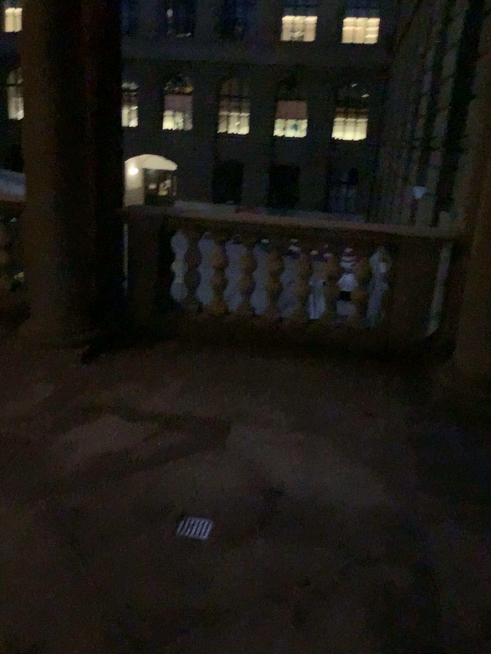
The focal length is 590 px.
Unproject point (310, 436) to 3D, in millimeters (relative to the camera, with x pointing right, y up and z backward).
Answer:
(364, -612, -3325)

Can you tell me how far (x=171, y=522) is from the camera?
2512 mm

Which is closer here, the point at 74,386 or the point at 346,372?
the point at 74,386

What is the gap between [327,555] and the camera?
2.37 meters

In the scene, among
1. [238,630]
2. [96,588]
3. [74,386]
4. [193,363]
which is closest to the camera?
[238,630]

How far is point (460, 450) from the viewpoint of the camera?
128 inches

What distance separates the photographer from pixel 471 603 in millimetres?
2162

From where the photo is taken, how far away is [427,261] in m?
4.30

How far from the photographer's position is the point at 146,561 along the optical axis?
2276mm

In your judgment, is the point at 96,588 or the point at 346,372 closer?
the point at 96,588

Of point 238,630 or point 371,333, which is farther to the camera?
point 371,333

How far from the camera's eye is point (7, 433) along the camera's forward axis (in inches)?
124

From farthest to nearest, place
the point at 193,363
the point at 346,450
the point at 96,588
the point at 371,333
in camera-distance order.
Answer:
the point at 371,333 > the point at 193,363 > the point at 346,450 > the point at 96,588

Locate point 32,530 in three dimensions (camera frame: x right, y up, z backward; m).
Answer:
(-0.87, -0.83, -2.40)

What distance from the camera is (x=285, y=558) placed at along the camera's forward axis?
234 cm

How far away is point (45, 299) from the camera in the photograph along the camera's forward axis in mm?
4068

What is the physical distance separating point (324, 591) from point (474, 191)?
9.92 feet

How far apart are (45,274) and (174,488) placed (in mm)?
1967

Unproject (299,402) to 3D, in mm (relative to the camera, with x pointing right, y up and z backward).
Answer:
(338, -477, -3727)

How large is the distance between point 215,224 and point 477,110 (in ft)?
6.56

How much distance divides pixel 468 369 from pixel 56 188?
2927mm

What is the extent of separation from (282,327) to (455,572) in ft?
8.57

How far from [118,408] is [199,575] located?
1.46 metres
